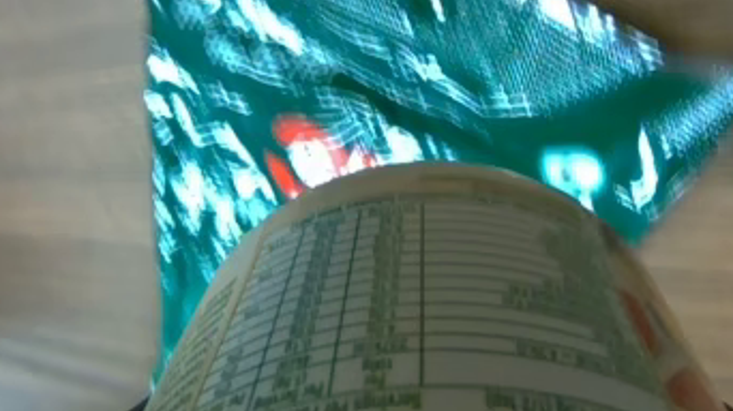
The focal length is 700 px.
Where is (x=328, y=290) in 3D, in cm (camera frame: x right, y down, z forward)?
(-0.4, 0.9, 7.7)

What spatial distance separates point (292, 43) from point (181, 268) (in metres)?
0.114

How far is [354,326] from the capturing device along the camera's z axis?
71 mm

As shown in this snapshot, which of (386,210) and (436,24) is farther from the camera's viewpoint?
(436,24)

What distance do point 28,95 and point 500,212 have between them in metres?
0.211

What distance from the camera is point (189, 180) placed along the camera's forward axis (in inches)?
8.72

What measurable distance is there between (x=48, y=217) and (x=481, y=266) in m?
0.256

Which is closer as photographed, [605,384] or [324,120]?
[605,384]

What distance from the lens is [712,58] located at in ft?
0.473

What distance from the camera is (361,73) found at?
0.171 metres

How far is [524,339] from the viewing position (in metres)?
0.068

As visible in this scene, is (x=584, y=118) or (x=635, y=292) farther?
(x=584, y=118)

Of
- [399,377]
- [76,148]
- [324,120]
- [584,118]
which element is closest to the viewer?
[399,377]

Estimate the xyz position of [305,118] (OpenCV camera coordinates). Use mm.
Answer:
(-16, -23, 185)

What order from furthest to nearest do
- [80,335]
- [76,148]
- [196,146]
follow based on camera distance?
[80,335], [76,148], [196,146]

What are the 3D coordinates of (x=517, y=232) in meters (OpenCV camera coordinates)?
(0.018, 0.003, 0.083)

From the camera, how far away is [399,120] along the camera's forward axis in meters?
0.176

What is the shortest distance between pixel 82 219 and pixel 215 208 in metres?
0.086

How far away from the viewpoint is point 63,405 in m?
0.417

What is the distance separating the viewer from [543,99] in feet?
0.520

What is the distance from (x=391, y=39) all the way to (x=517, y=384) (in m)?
0.114

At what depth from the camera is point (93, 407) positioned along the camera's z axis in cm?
40.1

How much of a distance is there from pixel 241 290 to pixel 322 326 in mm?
18
